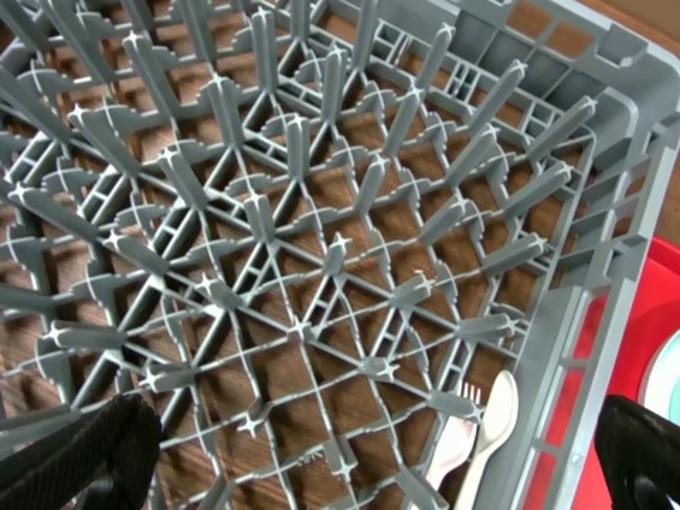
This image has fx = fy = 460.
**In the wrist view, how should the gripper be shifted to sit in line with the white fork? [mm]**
right by 55 millimeters and down by 169 millimeters

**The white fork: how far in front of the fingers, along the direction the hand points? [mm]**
about 154 millimeters

